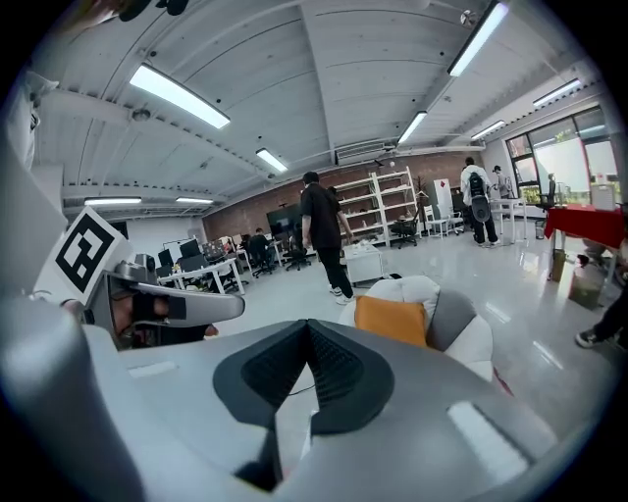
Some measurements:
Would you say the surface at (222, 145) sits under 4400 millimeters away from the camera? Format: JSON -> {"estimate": true}
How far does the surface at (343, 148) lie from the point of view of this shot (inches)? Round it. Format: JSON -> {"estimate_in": 131}
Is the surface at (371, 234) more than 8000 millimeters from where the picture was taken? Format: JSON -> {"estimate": false}
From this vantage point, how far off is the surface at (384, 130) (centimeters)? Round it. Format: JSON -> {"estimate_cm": 275}
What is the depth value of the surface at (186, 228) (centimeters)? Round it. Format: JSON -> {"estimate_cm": 454}
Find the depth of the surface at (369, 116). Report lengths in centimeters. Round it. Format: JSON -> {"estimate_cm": 219}
